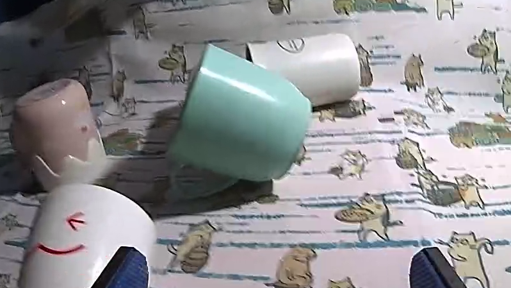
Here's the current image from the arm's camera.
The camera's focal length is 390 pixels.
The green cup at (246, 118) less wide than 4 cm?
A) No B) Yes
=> A
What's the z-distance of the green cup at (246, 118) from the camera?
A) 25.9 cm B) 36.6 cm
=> A
